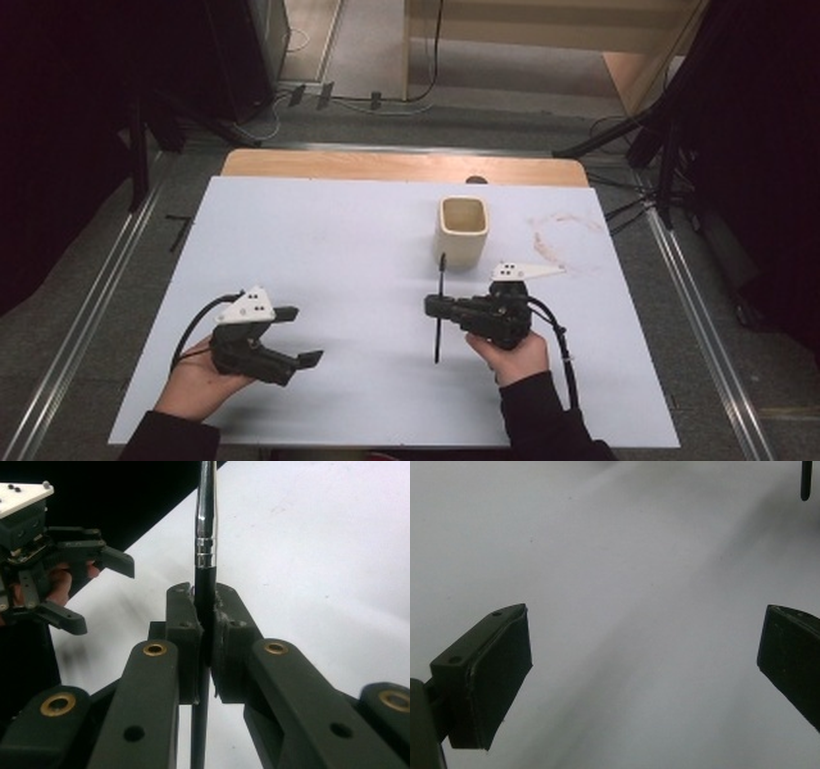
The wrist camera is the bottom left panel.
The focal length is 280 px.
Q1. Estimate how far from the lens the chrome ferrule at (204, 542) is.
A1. 9.3 centimeters.

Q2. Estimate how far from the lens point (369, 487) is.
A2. 29.9 centimeters.

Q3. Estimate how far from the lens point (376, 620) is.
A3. 20.4 centimeters.

